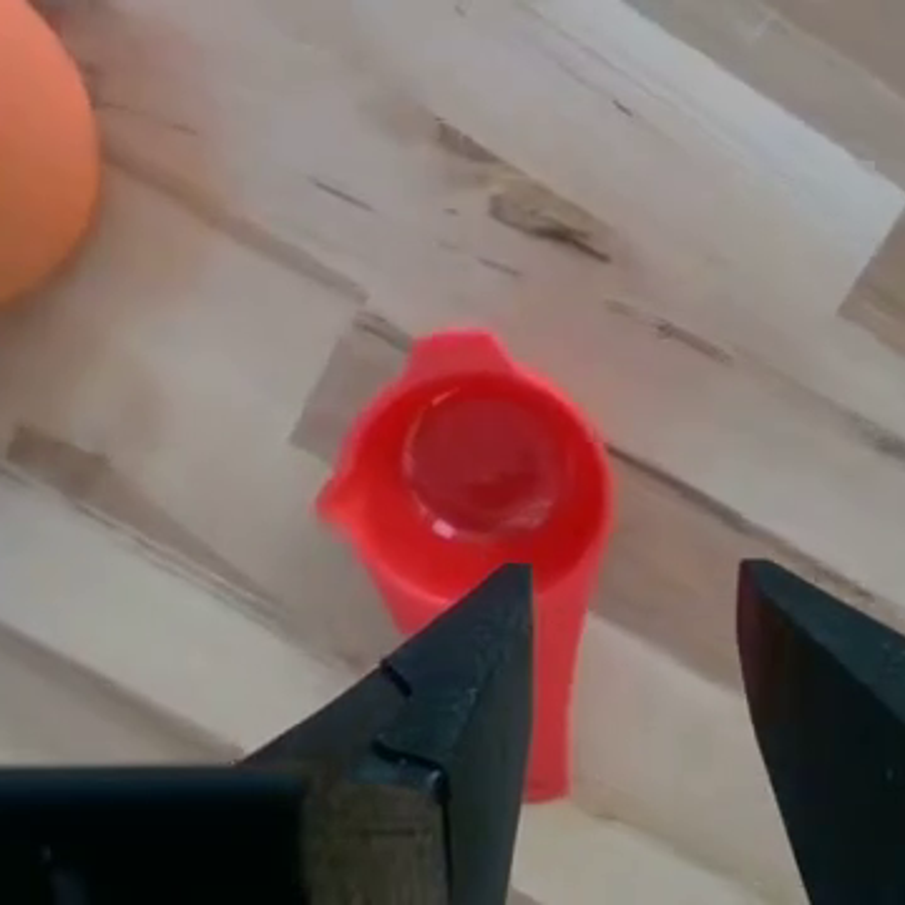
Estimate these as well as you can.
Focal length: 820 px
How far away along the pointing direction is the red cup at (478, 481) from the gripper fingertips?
9.5 cm
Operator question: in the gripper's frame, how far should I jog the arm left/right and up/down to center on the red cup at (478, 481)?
left by 3.3 cm / down by 2.3 cm
